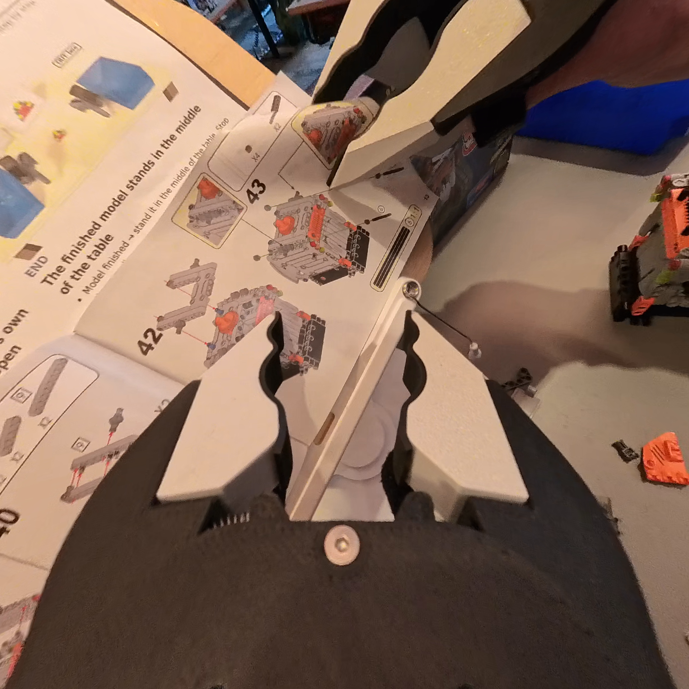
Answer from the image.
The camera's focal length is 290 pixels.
Tell me how much more distant the spot at 599,282 is than the spot at 146,271. Give it in inches. Tell me briefly.
Answer: About 6.3 inches.
If you measured straight from the spot at 192,228 to the spot at 294,170 with a ruler, what would you get in inches? Tell me briefly.
Answer: I get 2.6 inches.
what is the distance from camera to the spot at 294,170 minus the distance to the spot at 155,282
Give it in inches. Tell me briefly.
Answer: 0.9 inches farther.
Compute the depth of the spot at 73,251 in camera coordinates. Give it in inches. Tell me briefly.
Answer: The depth is 5.3 inches.
